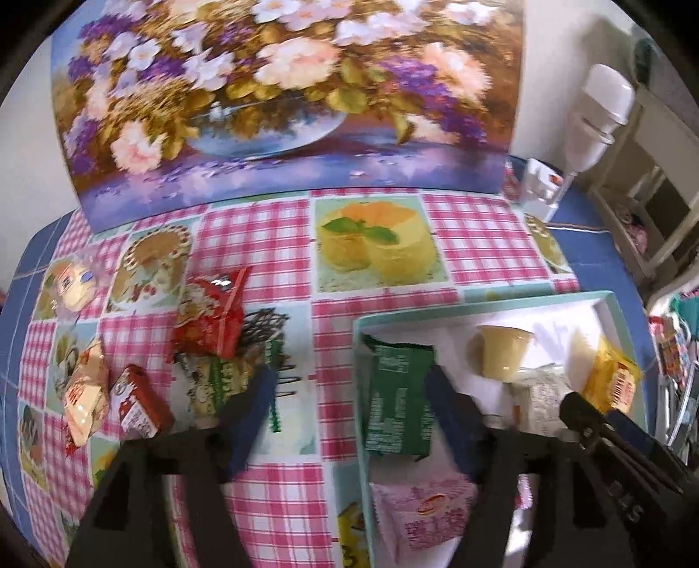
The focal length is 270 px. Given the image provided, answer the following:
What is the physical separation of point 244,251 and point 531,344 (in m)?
0.277

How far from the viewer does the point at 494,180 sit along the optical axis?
273 mm

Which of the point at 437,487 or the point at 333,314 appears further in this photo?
the point at 333,314

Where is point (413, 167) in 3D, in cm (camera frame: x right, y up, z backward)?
(7.2, 14.7, -26.4)

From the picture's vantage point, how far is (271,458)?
0.520ft

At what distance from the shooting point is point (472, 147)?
0.244 metres

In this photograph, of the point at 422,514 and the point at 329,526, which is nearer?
the point at 422,514

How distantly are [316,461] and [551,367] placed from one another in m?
0.210

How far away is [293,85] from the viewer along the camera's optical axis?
191 mm

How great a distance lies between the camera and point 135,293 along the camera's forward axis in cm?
21.9

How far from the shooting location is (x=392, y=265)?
0.764 feet

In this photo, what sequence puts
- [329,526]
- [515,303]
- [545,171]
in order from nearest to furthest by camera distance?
[329,526] → [515,303] → [545,171]

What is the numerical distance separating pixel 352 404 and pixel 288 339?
0.225ft

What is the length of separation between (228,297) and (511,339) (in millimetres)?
199

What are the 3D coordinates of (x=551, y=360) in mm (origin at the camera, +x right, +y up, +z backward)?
(183, -55, -187)

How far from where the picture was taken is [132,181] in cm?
22.9

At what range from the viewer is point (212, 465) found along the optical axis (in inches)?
2.31

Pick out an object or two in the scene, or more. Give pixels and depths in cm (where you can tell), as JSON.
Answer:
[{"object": "small red box", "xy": [142, 404], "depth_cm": 14.6}, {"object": "flower painting", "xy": [280, 92], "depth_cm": 19.5}, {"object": "green-and-white packet", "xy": [219, 380], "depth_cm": 16.5}, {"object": "checked tablecloth", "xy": [258, 227], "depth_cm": 25.4}, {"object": "red packet", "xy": [214, 315], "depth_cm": 16.2}, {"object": "peach wrapper", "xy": [85, 393]}]
